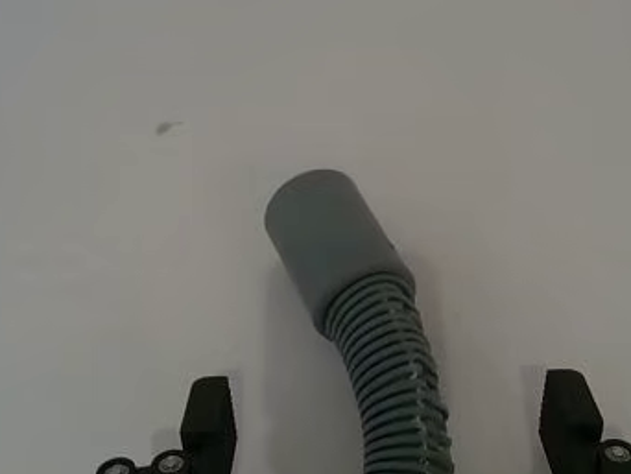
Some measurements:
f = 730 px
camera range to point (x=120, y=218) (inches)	8.8
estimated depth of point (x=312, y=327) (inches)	7.6
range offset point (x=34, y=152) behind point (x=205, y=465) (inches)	3.6
